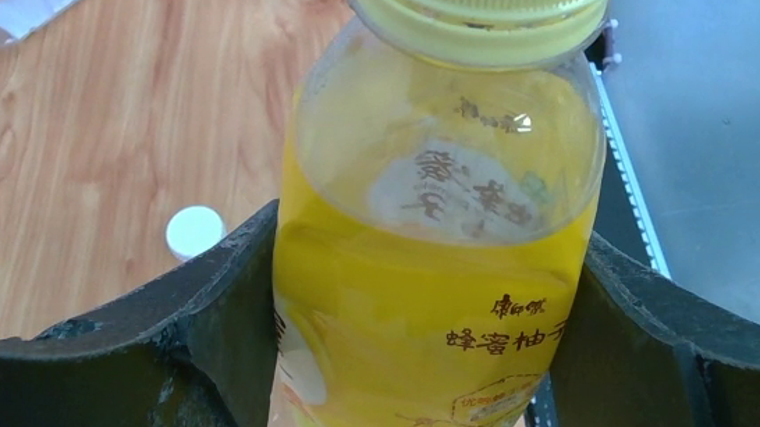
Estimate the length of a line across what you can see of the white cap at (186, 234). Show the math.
Real span: about 4.0 cm
Edges: (168, 247), (218, 214)
Apparent span = sqrt((218 - 168)^2 + (247 - 214)^2) = 60 px
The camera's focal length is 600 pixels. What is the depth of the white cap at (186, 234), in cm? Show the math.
Distance from the camera = focal length * real span / apparent span = 600 * 4.0 / 60 = 40.0 cm
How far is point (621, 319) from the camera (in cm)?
8.9
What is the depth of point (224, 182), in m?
0.458
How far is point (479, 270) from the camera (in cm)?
9.1
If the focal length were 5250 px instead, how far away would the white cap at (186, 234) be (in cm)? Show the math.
Distance from the camera = focal length * real span / apparent span = 5250 * 4.0 / 60 = 350.0 cm
